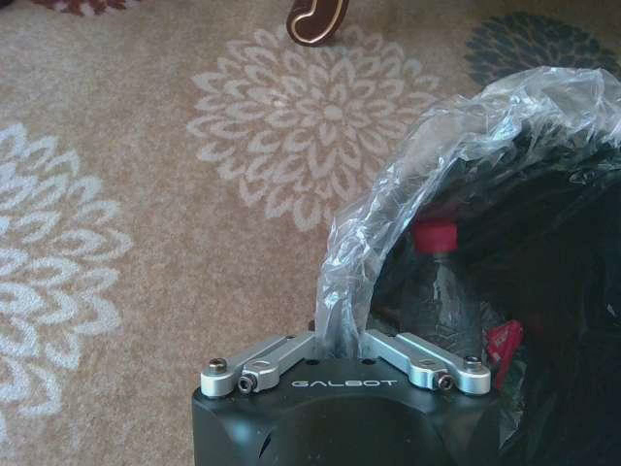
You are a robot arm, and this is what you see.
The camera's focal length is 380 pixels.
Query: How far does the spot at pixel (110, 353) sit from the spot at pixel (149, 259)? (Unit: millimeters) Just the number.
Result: 119
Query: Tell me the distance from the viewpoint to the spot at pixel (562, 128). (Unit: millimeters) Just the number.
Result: 174
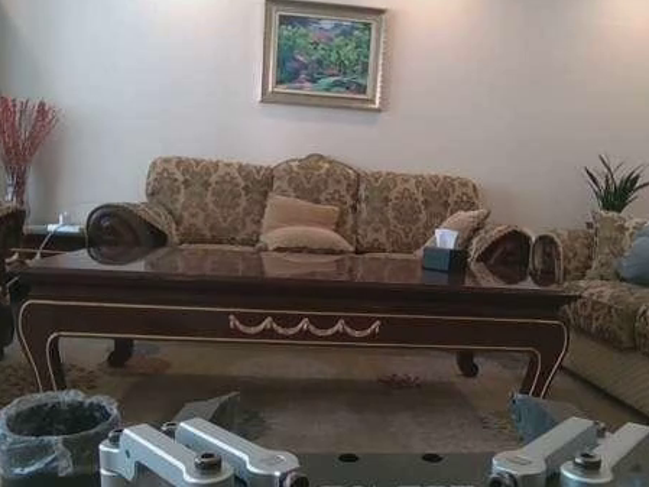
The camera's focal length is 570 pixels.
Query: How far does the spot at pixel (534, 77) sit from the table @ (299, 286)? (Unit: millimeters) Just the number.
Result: 2869
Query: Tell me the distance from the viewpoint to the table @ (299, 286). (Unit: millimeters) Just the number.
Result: 1670
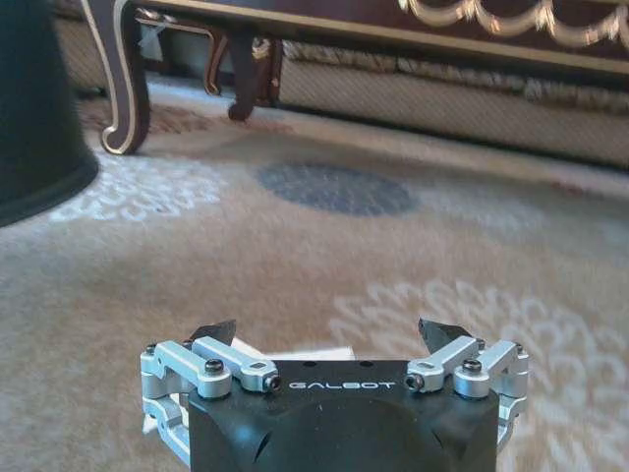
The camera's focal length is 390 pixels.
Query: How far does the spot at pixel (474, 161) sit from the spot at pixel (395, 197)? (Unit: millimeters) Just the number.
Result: 741
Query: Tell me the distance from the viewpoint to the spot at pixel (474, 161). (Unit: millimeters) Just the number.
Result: 1433
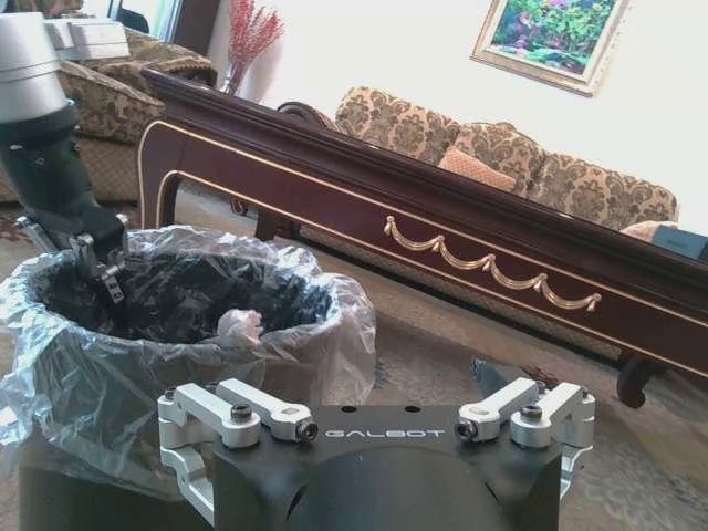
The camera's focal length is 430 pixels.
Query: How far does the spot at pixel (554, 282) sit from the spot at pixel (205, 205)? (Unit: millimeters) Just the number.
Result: 1881
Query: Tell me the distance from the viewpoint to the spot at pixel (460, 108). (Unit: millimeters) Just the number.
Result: 2830
